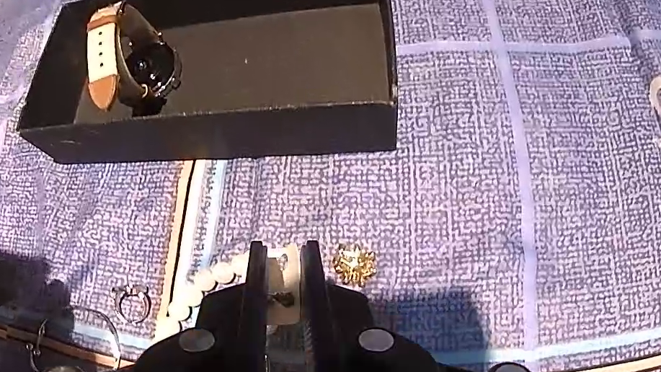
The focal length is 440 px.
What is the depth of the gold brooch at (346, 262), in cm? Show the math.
Physical size ≈ 2.0 cm
Endpoints: (332, 255), (373, 276)
Size in the image = √((373 - 332)² + (276 - 255)²) = 46 px
Depth = focal length × physical size / size in the image = 440 × 2.0 / 46 = 19.1 cm
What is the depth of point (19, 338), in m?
0.20
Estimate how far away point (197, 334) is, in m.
0.08
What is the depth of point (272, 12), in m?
0.26
